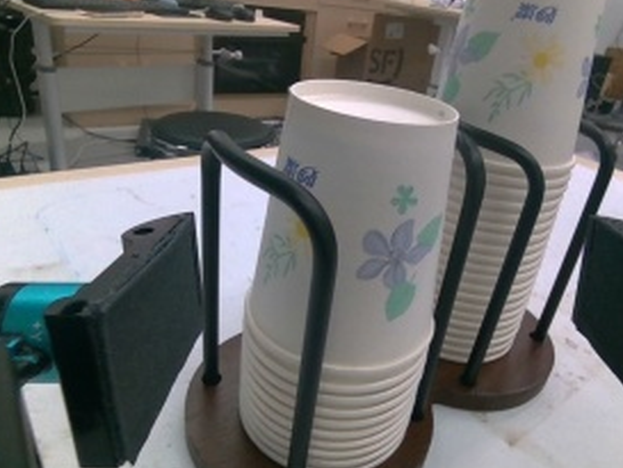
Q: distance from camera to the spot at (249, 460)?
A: 18.7 centimeters.
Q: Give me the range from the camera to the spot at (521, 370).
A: 24.7 centimeters.
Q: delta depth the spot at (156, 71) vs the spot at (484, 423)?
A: 163.6 centimeters.
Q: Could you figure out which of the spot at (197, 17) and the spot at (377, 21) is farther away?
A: The spot at (377, 21).
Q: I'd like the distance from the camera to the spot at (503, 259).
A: 21.8 centimeters.
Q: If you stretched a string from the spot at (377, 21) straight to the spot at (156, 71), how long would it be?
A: 120.6 centimeters.
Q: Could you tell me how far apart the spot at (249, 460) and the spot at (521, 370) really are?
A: 14.5 centimeters.
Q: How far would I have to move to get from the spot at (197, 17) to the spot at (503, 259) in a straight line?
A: 155.7 centimeters.
